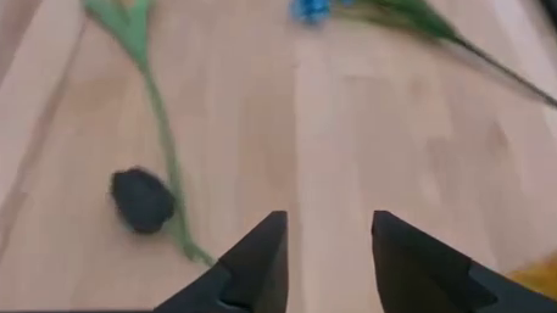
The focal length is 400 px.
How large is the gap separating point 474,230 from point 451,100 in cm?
13.2

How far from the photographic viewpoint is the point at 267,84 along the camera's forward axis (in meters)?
0.348

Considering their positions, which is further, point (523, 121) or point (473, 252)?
point (523, 121)

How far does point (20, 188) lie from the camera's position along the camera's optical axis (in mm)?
270

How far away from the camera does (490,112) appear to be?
0.361m

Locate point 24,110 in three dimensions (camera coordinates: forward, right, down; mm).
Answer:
(304, -192, -35)

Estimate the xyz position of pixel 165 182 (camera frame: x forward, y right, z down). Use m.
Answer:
(0.285, -0.081, 0.018)

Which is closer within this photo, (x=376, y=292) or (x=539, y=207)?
(x=376, y=292)

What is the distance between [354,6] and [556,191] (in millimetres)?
262

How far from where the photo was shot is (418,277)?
74mm

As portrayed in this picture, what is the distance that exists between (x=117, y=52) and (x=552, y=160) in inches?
15.50

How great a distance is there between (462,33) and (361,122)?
7.40 inches

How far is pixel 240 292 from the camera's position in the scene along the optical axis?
63 mm

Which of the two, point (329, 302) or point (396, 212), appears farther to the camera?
point (396, 212)

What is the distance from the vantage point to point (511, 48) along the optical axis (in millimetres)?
421

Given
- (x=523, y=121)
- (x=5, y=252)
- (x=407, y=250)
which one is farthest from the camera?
(x=523, y=121)

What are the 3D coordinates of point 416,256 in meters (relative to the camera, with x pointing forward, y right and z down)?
(0.078, 0.028, 0.020)

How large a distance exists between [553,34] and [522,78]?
0.352 feet

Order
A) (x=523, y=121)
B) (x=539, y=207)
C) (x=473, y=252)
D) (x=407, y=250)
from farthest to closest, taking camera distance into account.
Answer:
(x=523, y=121)
(x=539, y=207)
(x=473, y=252)
(x=407, y=250)

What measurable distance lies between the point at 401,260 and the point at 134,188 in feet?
0.663

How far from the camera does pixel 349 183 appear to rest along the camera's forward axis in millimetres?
302

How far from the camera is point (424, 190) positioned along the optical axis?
1.005 ft

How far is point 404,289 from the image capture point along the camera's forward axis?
8.1 centimetres
